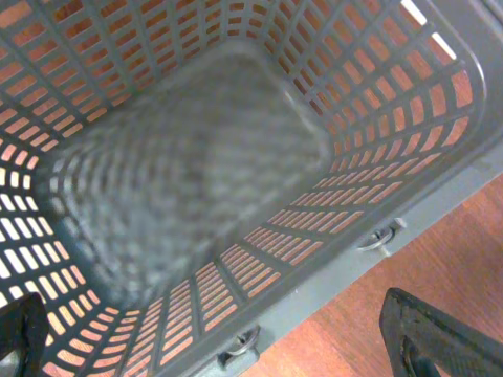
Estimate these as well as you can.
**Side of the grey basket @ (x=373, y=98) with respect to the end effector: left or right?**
Right.

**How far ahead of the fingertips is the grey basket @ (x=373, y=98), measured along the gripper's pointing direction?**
Roughly 28.7 cm.

